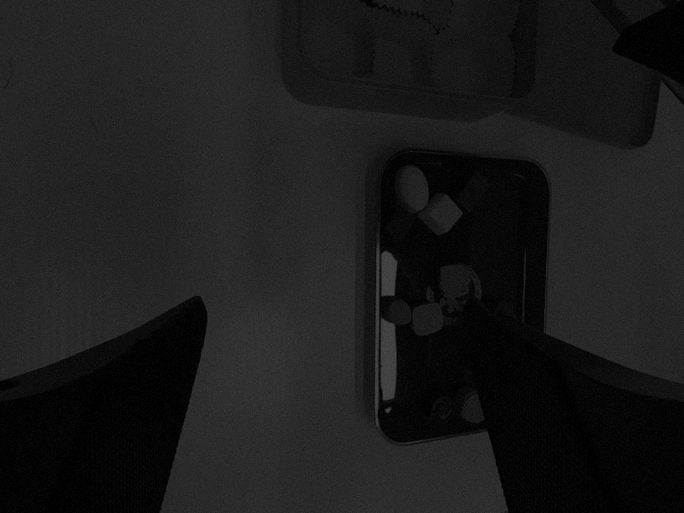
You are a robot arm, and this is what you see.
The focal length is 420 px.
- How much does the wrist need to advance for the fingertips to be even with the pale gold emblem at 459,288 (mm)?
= 124
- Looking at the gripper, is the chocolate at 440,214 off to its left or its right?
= right
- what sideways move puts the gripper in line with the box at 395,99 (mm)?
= right 44
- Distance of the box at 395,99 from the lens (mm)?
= 305
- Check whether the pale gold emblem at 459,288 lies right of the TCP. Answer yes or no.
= Yes
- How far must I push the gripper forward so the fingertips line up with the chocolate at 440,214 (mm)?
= 163
